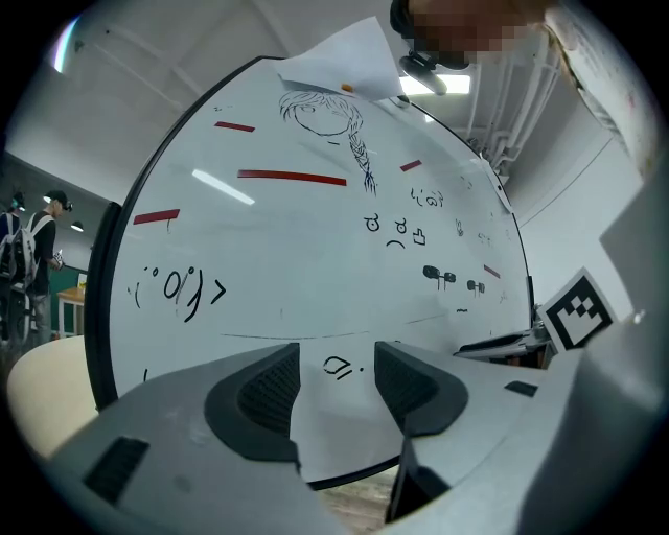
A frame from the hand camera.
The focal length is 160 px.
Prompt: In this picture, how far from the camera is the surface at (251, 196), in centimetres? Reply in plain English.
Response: The image puts the surface at (251, 196) at a depth of 14.4 centimetres.

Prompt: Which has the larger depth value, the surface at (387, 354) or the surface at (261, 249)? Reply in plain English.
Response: Of the surface at (387, 354) and the surface at (261, 249), the one with the larger depth is the surface at (261, 249).

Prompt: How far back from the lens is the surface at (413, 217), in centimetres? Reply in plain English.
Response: The z-distance from the camera to the surface at (413, 217) is 21.4 centimetres.

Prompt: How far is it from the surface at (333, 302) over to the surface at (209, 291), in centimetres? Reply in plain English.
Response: From the surface at (333, 302) to the surface at (209, 291) it is 11.5 centimetres.

